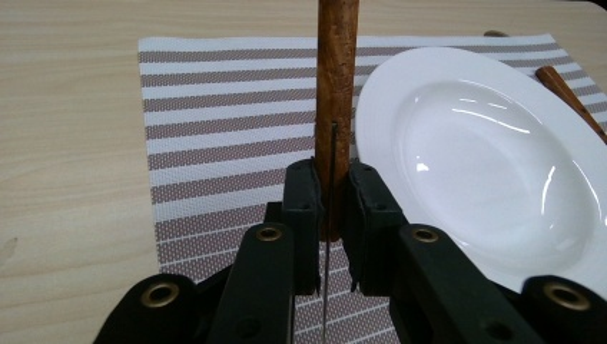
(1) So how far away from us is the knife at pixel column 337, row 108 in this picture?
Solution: 8.8 centimetres
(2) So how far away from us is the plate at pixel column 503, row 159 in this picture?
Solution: 24.6 centimetres
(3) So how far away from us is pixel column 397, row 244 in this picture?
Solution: 7.4 centimetres
